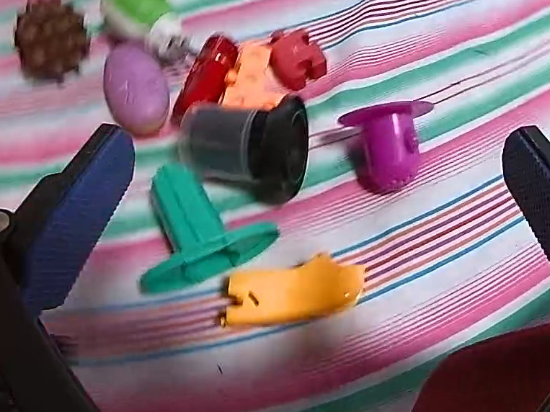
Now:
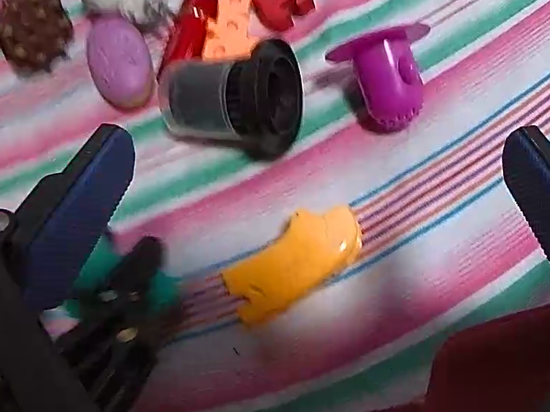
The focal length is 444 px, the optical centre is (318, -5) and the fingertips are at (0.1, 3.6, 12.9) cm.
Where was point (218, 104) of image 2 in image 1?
[239, 147]
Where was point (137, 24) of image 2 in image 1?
[159, 57]
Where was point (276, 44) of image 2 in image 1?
[295, 102]
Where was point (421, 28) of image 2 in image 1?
[425, 106]
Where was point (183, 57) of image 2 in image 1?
[204, 99]
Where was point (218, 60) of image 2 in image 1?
[237, 109]
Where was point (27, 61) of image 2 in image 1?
[43, 69]
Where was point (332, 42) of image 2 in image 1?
[342, 106]
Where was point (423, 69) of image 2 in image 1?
[421, 142]
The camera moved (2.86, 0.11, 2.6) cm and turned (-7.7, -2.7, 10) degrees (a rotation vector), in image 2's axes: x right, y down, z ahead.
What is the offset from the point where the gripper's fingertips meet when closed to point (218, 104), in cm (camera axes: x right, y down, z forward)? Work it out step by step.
Match in image 1: (239, 147)
Lens distortion: small
Corrected for the turn = (239, 147) rotated by (7.7, 2.7, -10) degrees = (284, 91)
Parallax in x = 284 − 218 = 66 px
Pixels from centre = 284 − 318 = -34 px
Depth = (focal length × move right − pixels from centre × move ahead) / parallax = (444 × 2.86 − (-34) × 2.6) / 66 = (1269.84 − (-88.4)) / 66 = 1358.24 / 66 = 20.6 cm
Right of the camera ≈ -4.8 cm
Down from the camera ≈ 5.3 cm
From the fingertips = (right, down, depth) − fingertips = (-4.8, 5.3, 20.6) − (0.1, 3.6, 12.9) = (-4.9, 1.7, 7.7) cm
If I closed now, would that point be between the fingertips? no
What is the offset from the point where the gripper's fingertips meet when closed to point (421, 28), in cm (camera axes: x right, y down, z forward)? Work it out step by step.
Match in image 1: (425, 106)
Lens distortion: too large to triangulate
Estimated depth ≈ 21.7 cm
Right of the camera = (x − centre x) × depth / focal length = (421 − 318) × 21.7 / 444 = 5.0 cm
Down from the camera = (y − centre y) × depth / focal length = (28 − (-5)) × 21.7 / 444 = 1.6 cm
From the fingertips = (right, down, depth) − fingertips = (5.0, 1.6, 21.7) − (0.1, 3.6, 12.9) = (4.9, -2.0, 8.8) cm
If I closed now, would that point be between the fingertips? no
